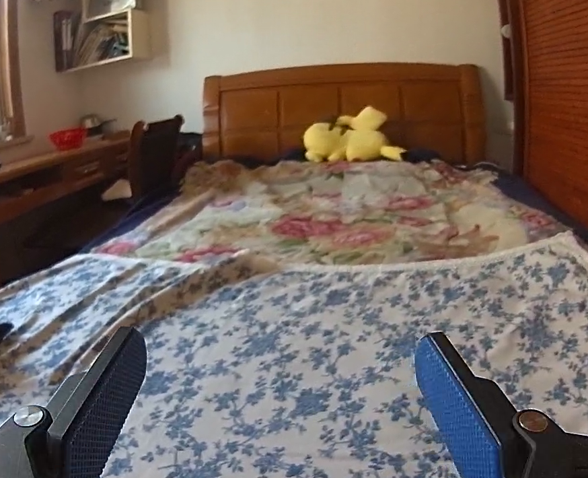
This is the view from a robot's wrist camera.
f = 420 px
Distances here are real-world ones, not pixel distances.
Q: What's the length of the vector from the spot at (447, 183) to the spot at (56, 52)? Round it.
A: Approximately 218 centimeters.
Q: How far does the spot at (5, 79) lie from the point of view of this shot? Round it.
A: The camera is 162 centimeters from the spot at (5, 79).
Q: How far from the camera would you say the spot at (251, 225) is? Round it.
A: Approximately 129 centimeters.
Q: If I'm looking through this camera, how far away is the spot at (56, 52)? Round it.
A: Somewhere near 192 centimeters.
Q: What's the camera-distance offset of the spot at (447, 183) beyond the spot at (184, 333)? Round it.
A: Close to 89 centimeters.
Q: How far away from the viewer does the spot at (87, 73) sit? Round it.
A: 219 centimeters from the camera.
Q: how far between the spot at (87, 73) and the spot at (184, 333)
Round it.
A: My estimate is 219 centimeters.
